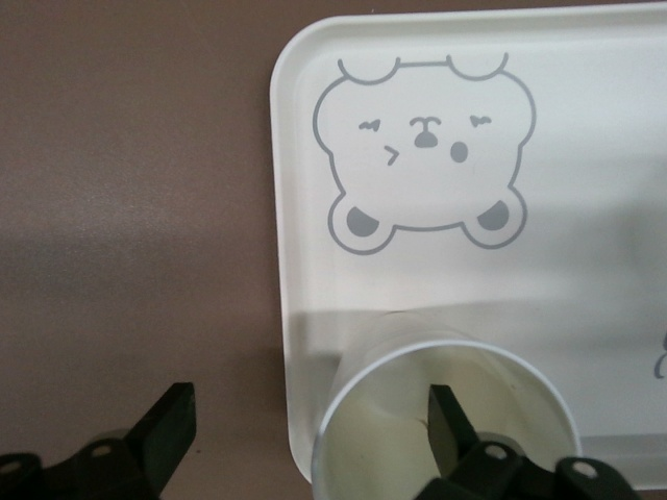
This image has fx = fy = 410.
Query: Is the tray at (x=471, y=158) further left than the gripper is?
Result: no
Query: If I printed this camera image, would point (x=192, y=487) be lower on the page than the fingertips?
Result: Yes.
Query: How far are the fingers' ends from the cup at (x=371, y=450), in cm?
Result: The cup at (x=371, y=450) is 4.0 centimeters away.
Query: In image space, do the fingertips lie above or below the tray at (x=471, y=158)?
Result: The fingertips appear below the tray at (x=471, y=158) in the picture.
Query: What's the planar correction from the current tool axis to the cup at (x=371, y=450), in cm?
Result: Move the gripper 2.6 centimeters right and 2.7 centimeters down.
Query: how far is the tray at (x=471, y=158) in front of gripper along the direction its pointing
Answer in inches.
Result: 1.4 inches ahead.
